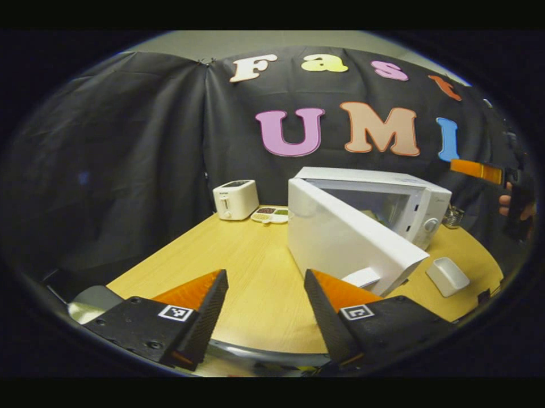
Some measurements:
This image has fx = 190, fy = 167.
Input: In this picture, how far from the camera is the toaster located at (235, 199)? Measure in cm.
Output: 66 cm
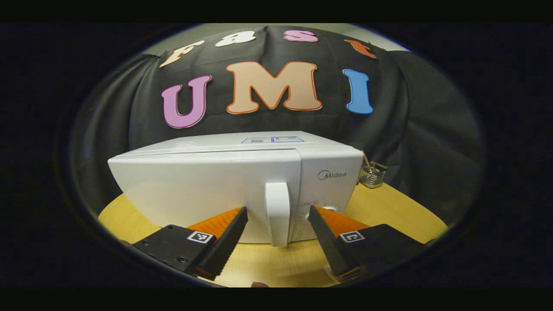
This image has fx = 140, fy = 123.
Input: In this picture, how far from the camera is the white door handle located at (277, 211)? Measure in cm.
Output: 11 cm
